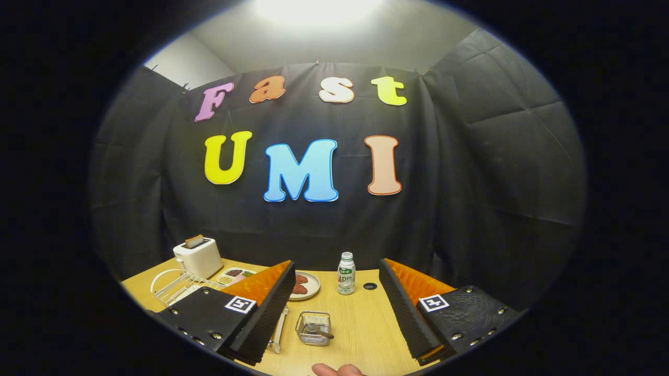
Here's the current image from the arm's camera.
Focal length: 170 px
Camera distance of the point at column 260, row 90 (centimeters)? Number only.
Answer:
70.0
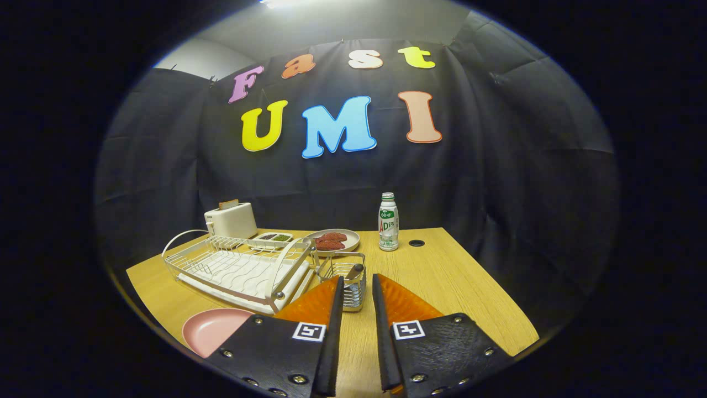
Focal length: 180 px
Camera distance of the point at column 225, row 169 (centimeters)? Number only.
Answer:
78.9
